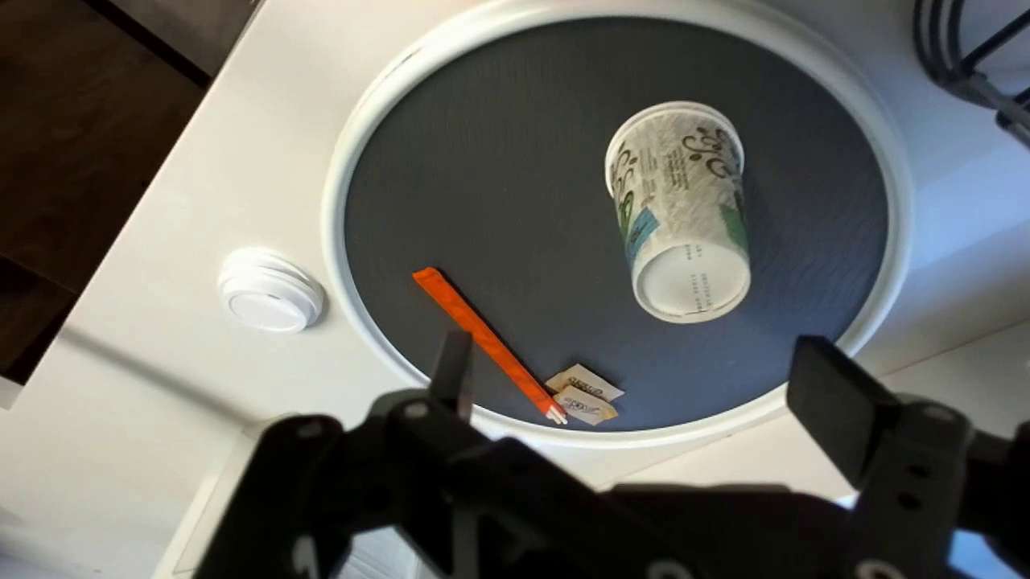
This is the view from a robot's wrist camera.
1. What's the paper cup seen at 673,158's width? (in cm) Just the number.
7.0
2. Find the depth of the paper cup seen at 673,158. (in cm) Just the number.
34.3
